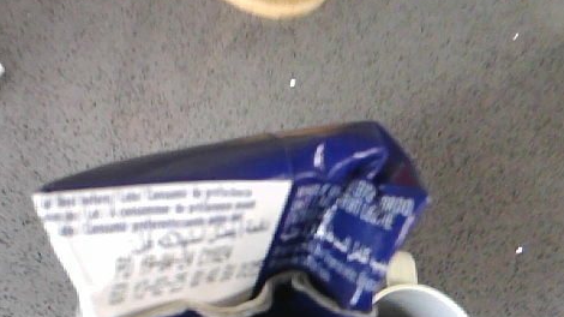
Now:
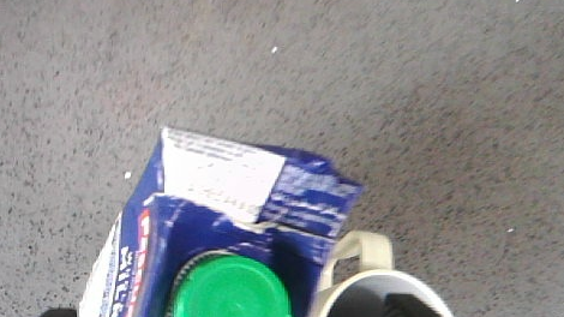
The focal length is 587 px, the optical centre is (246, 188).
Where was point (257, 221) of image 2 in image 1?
moved
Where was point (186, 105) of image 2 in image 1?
[213, 133]
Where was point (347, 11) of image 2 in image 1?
[358, 48]
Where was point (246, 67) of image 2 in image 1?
[267, 99]
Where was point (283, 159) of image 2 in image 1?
moved
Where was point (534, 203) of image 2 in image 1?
[540, 225]
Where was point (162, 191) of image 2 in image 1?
moved
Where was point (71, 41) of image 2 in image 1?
[106, 75]
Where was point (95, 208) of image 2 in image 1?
hidden
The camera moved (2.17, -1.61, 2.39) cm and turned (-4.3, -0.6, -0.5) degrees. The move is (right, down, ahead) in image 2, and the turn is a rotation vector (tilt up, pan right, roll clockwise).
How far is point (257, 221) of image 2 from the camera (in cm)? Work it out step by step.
In image 1: it moved, so can't triangulate
Depth ≈ 18.5 cm
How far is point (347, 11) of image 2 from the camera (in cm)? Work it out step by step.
In image 1: (358, 48)
Lens distortion: small
Corrected for the turn = (358, 48) rotated by (4.3, 0.6, 0.5) degrees = (368, 1)
Shift in x = 368 - 347 = 21 px
Pixels from centre = 368 - 246 = 122 px
Depth = (focal length · move right - pixels from centre · move ahead) / shift = (587 · 2.17 - 122 · 2.39) / 21 = (1273.79 - 291.58) / 21 = 982.21 / 21 = 46.8 cm
